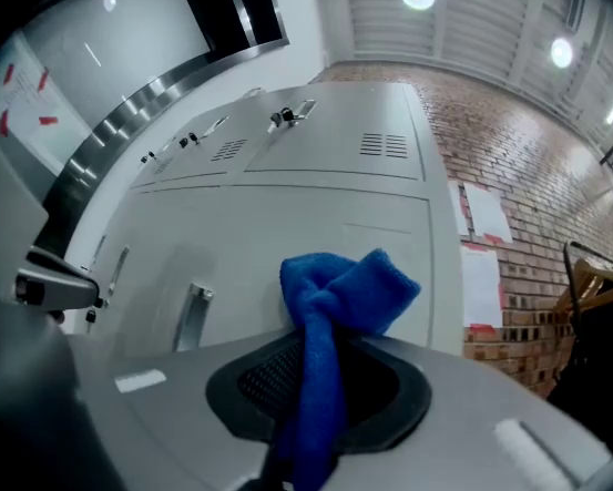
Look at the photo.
Input: If I'm looking through this camera, how far away is the cloth seen at <339, 294> in centimeters? Leave out the unit.
Output: 9.7
Input: How far away does the spot at pixel <183, 341> sit from the point where this was shot in centimeters? Leave out the unit.
Output: 15.2
Input: how far between the spot at pixel <436, 128> and the cloth seen at <339, 294>
Use centimeters. Leave out the unit.
Output: 141.8
Input: Distance of the spot at pixel <388, 133> from the lens in centimeters? Leave out the unit.
Output: 21.7
Input: Can you measure the spot at pixel <183, 335> to the spot at pixel <339, 312> in centimeters? Leave out the unit.
Output: 18.0
